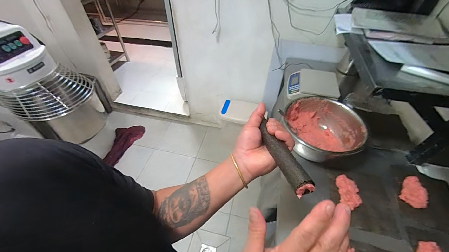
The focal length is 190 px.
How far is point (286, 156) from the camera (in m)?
0.301
